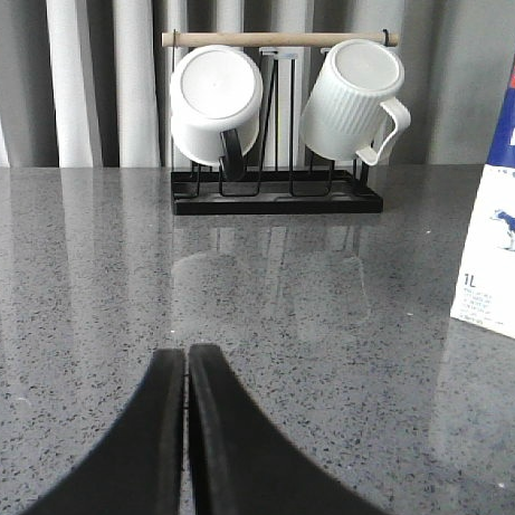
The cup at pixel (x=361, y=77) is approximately 10.0 cm in width.
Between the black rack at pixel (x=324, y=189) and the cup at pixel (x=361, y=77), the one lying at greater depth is the black rack.
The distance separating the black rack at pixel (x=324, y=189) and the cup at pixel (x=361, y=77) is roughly 15.9 cm.
